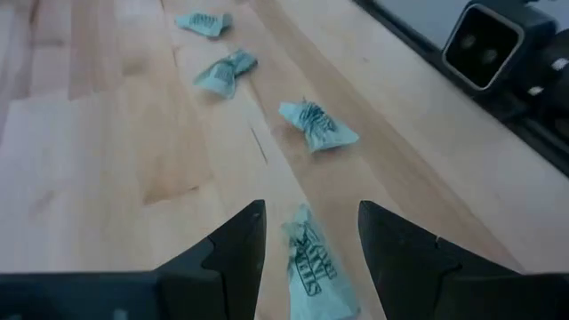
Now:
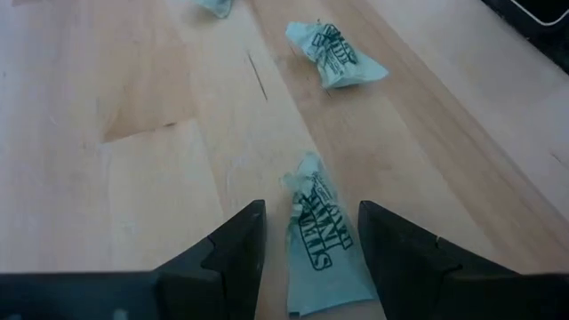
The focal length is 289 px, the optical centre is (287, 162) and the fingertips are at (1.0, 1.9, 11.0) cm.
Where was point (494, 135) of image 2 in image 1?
[448, 180]
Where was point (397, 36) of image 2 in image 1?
[368, 103]
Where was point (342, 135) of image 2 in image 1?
[326, 188]
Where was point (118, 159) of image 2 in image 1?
[155, 218]
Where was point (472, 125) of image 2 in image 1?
[430, 174]
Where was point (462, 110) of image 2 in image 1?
[422, 162]
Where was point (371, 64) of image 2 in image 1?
[346, 130]
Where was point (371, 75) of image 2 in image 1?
[346, 139]
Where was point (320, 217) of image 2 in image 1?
[311, 255]
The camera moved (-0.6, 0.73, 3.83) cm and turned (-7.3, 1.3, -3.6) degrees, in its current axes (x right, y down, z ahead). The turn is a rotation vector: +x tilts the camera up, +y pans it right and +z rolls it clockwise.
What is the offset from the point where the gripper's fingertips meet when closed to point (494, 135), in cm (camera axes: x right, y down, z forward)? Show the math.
In image 1: (448, 180)
Lens distortion: small
With the camera's turn undone = (448, 180) rotated by (7.3, -1.3, 3.6) degrees = (439, 153)
Shift in x = 439 - 494 = -55 px
Pixels from centre = 439 - 287 = 152 px
Depth = (focal length * move right - pixels from centre * move ahead) / shift = (289 * (-0.6) - 152 * 3.83) / (-55) = (-173.4 - 582.16) / (-55) = -755.56 / (-55) = 13.7 cm
Right of the camera ≈ 10.0 cm
Down from the camera ≈ -1.3 cm
Offset = (right, down, depth) - fingertips = (10.0, -1.3, 13.7) - (1.0, 1.9, 11.0) = (9.0, -3.2, 2.7) cm
If I closed now, would that point be between the fingertips? no
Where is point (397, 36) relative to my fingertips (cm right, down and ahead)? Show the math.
In image 1: (368, 103)
Lens distortion: small
With the camera's turn undone = (368, 103) rotated by (7.3, -1.3, 3.6) degrees = (368, 69)
Shift in y = 69 - 36 = 33 px
Pixels from centre = 69 - 162 = -93 px
Depth = (focal length * move down - pixels from centre * move ahead) / shift = (289 * 0.73 - (-93) * 3.83) / 33 = (210.97 - (-356.19)) / 33 = 567.16 / 33 = 17.2 cm
Right of the camera ≈ 6.7 cm
Down from the camera ≈ -7.6 cm
Offset = (right, down, depth) - fingertips = (6.7, -7.6, 17.2) - (1.0, 1.9, 11.0) = (5.7, -9.5, 6.2) cm
If I closed now, would that point be between the fingertips? no
